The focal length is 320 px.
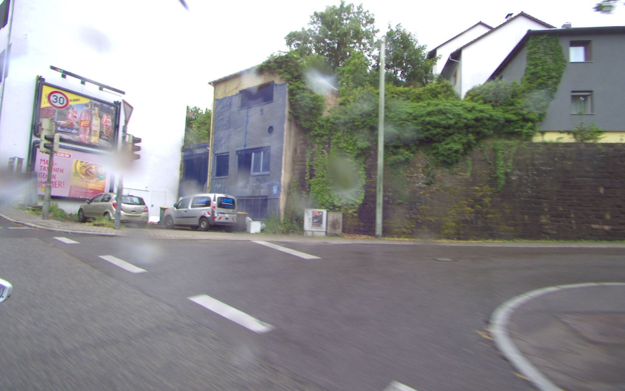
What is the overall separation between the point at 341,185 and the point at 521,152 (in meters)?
9.80

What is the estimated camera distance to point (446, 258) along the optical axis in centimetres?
955

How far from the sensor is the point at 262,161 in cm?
1902

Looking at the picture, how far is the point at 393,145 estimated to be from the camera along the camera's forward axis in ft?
58.8

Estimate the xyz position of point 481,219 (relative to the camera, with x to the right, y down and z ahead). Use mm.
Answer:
(8646, 762, 16550)

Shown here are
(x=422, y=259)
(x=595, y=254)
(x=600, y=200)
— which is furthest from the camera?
(x=600, y=200)

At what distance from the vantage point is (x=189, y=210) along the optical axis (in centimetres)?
1584

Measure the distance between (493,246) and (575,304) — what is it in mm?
10013

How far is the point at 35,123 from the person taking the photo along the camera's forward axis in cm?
1676

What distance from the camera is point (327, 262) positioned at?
8097 mm

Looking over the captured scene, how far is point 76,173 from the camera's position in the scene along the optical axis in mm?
18037

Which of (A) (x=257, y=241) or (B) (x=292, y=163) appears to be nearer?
(A) (x=257, y=241)

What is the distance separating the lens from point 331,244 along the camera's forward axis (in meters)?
12.6

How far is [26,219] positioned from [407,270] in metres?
11.9

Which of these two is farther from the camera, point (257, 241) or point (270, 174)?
point (270, 174)

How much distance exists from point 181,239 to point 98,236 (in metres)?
2.13

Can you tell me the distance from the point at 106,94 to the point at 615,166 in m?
28.6

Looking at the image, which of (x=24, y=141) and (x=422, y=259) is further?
(x=24, y=141)

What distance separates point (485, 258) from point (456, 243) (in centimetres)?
605

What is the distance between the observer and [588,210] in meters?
16.1

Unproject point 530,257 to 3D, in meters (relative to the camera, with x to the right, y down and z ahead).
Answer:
(6.56, 1.56, 9.74)

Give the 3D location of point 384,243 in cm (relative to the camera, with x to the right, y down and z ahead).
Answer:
(317, 167, 1440)

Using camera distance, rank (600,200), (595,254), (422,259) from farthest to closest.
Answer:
(600,200)
(595,254)
(422,259)
